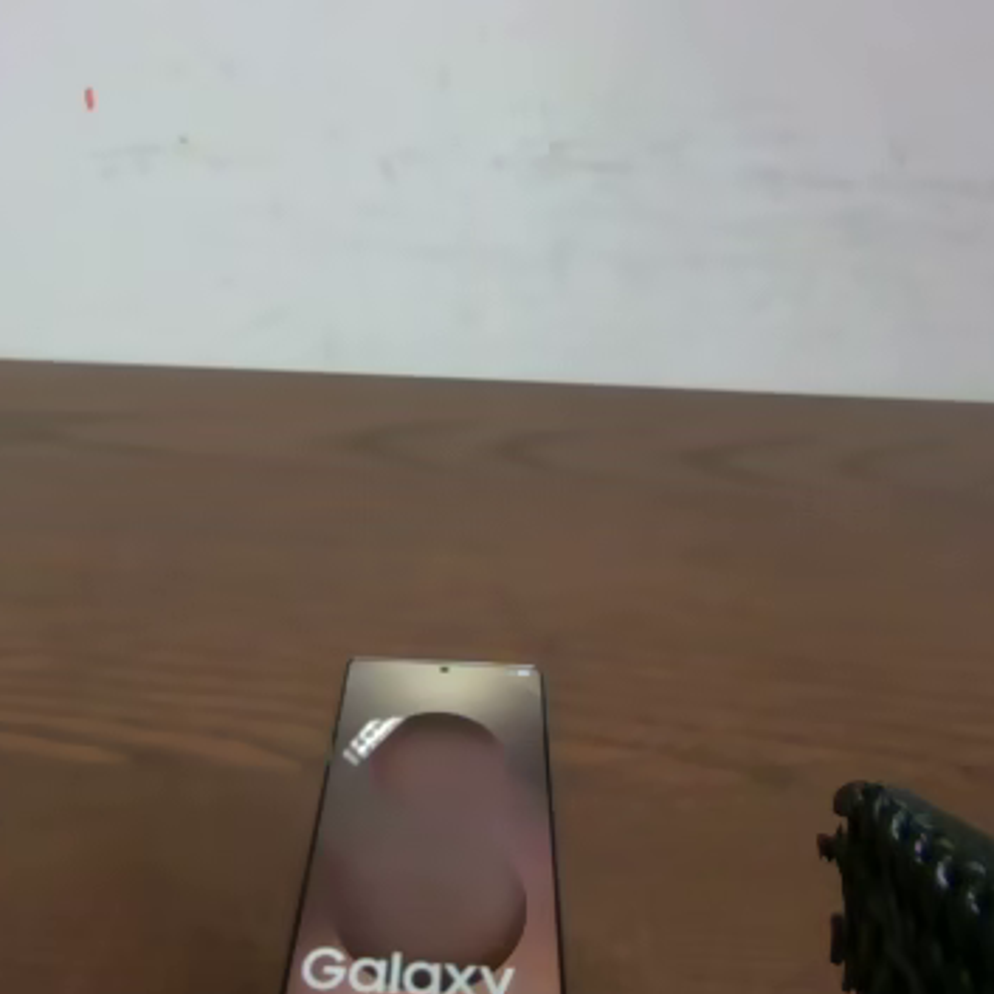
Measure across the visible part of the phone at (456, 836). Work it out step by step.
Physical span ≈ 7.6 cm
Opposite edges: (313, 836), (553, 836)
Apparent span = 553 - 313 = 240 px
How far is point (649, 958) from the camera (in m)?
0.263
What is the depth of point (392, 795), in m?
0.305
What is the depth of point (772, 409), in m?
0.603
